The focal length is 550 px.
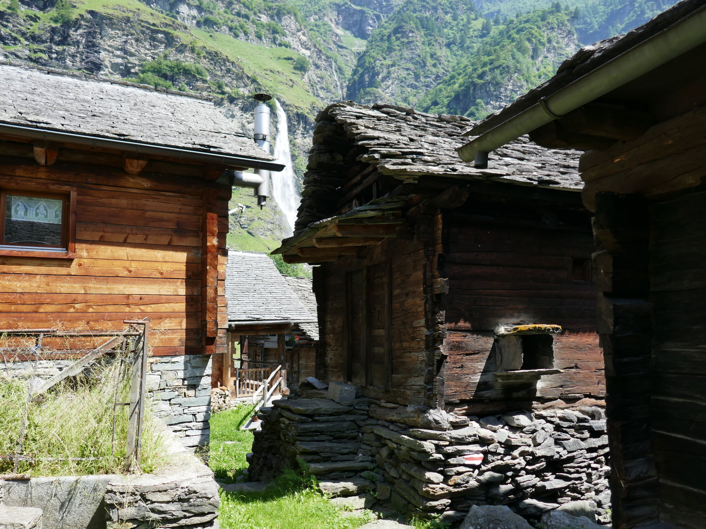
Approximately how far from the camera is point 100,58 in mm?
76500

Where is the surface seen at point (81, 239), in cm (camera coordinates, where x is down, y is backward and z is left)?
(-36, -775, 386)

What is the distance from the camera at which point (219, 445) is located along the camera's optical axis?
12.5 metres

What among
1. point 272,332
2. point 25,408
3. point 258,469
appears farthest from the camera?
point 272,332

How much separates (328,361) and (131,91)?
639 cm

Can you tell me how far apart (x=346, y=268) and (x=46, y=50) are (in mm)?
77970

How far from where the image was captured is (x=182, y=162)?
838 centimetres

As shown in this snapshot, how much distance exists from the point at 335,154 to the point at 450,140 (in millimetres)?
2953

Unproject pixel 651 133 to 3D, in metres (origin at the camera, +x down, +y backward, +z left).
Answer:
(-0.82, -3.43, -1.88)

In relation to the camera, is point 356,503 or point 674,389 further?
point 356,503

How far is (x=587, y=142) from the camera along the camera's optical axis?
3.76 metres

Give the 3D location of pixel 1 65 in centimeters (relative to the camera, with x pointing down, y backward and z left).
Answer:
(-342, -936, 604)

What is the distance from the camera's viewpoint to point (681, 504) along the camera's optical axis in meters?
3.32

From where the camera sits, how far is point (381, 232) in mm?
8109

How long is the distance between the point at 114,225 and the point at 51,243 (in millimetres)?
859

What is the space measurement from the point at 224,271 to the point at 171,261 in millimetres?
827

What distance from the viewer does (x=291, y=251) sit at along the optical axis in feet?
33.0

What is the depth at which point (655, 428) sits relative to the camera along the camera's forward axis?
3.52 meters

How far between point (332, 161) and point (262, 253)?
11802 millimetres

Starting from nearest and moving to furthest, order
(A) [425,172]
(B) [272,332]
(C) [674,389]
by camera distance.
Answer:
(C) [674,389], (A) [425,172], (B) [272,332]

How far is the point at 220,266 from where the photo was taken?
8617mm

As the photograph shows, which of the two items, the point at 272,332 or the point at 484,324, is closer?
the point at 484,324

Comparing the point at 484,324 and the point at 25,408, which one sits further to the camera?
the point at 484,324
